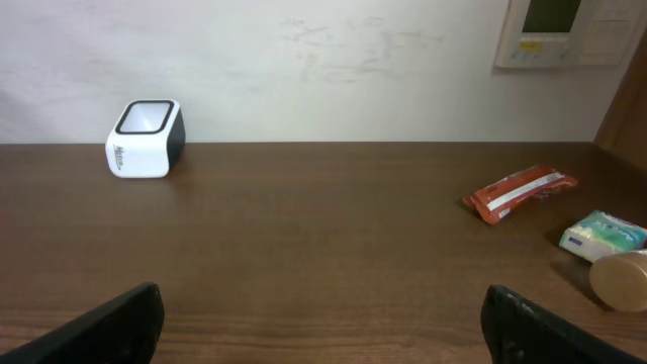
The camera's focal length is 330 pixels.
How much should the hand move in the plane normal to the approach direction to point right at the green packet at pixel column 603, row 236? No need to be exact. 29 centimetres right, 12 centimetres down
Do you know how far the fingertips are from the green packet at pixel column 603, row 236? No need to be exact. Roughly 38 centimetres
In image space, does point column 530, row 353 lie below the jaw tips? Yes
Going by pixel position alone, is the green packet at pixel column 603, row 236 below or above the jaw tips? Above
